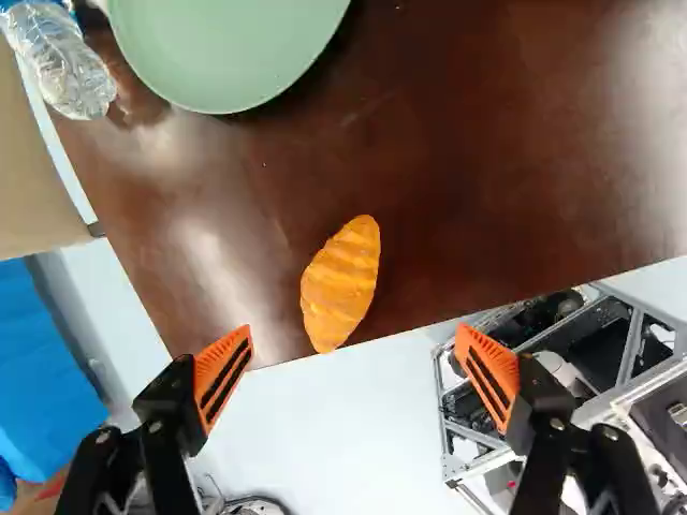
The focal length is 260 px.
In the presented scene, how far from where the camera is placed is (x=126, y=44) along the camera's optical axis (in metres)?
0.24

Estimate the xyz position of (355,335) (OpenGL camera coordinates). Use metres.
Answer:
(0.002, -0.072, -0.273)

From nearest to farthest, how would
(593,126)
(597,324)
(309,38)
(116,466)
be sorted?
1. (116,466)
2. (593,126)
3. (309,38)
4. (597,324)

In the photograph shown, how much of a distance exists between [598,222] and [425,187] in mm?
137

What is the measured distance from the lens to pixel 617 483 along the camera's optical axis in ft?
0.27

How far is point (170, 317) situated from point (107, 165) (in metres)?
0.19

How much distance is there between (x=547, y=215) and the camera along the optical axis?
20.7 cm

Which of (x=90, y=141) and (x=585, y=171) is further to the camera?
(x=90, y=141)

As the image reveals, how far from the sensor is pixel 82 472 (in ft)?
0.28

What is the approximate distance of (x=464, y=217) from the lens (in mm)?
223

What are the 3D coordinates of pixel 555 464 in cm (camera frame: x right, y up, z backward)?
(7.1, -6.9, -8.9)

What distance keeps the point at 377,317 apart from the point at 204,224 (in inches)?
8.43

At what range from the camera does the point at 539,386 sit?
0.11 m

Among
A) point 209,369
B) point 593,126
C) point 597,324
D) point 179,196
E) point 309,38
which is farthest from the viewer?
point 597,324

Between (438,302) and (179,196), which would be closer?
(438,302)

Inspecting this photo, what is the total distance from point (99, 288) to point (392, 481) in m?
1.81

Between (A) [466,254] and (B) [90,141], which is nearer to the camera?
(A) [466,254]

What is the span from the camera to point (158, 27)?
0.24 m

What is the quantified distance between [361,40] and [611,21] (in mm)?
180

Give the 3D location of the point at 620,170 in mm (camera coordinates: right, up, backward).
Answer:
(201, 73, -188)

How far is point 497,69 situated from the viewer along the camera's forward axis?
0.634 feet

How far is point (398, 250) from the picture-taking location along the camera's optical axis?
24.3 cm

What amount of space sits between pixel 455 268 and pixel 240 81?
26.0 centimetres
